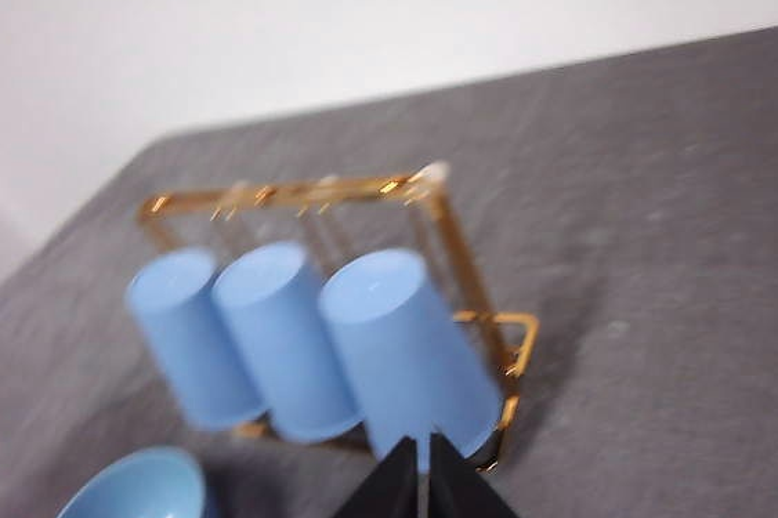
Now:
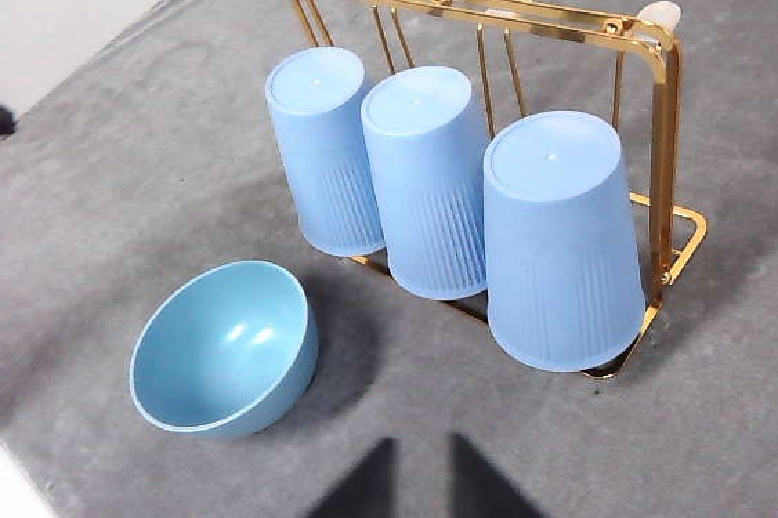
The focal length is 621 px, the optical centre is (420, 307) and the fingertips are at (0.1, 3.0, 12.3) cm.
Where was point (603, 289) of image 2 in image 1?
[449, 380]
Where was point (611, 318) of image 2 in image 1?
[468, 408]
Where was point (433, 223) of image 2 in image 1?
[302, 369]
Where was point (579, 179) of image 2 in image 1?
[398, 294]
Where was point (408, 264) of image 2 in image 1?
[290, 409]
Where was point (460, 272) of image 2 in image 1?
[338, 407]
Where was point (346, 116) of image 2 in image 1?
[204, 303]
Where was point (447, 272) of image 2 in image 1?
[326, 410]
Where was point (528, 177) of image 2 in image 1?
[359, 303]
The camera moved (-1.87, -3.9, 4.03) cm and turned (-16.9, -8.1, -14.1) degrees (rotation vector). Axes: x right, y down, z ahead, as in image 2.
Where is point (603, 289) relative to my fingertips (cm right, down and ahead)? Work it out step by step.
Match in image 1: (449, 380)
Lens distortion: small
With the camera's turn undone = (449, 380) rotated by (16.9, 8.1, 14.1) degrees = (542, 213)
Parallax in y = 213 - 289 = -76 px
Pixels from centre = 213 - 307 = -94 px
Depth = (focal length * move down - pixels from centre * move ahead) / parallax = (621 * (-3.9) - (-94) * 4.03) / (-76) = (-2421.9 - (-378.82)) / (-76) = -2043.08 / (-76) = 26.9 cm
Right of the camera = (x - centre x) * depth / focal length = (603 - 420) * 26.9 / 621 = 7.9 cm
Down from the camera = (y - centre y) * depth / focal length = (289 - 307) * 26.9 / 621 = -0.8 cm
From the fingertips = (right, down, depth) - fingertips = (7.9, -0.8, 26.9) - (0.1, 3.0, 12.3) = (7.8, -3.8, 14.6) cm
Is that point where the fingertips would close? no
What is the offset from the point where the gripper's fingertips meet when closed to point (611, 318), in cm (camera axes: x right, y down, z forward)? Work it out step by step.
Match in image 1: (468, 408)
Lens distortion: small
With the camera's turn undone = (468, 408) rotated by (16.9, 8.1, 14.1) degrees = (553, 245)
Parallax in y = 245 - 318 = -73 px
Pixels from centre = 245 - 307 = -62 px
Depth = (focal length * move down - pixels from centre * move ahead) / parallax = (621 * (-3.9) - (-62) * 4.03) / (-73) = (-2421.9 - (-249.86)) / (-73) = -2172.04 / (-73) = 29.8 cm
Right of the camera = (x - centre x) * depth / focal length = (611 - 420) * 29.8 / 621 = 9.2 cm
Down from the camera = (y - centre y) * depth / focal length = (318 - 307) * 29.8 / 621 = 0.5 cm
From the fingertips = (right, down, depth) - fingertips = (9.2, 0.5, 29.8) - (0.1, 3.0, 12.3) = (9.1, -2.5, 17.5) cm
Is that point where the fingertips would close? no
